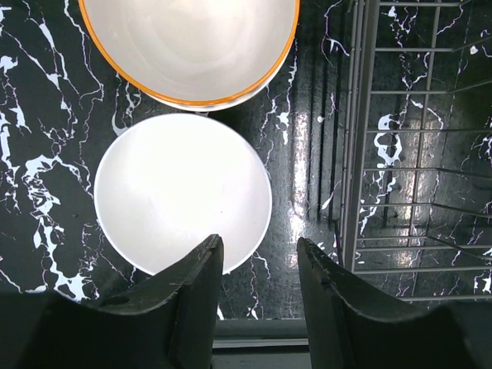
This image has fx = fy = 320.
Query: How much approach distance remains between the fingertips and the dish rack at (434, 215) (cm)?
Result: ~10.4 cm
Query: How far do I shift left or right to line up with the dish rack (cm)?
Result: 16.0 cm to the right
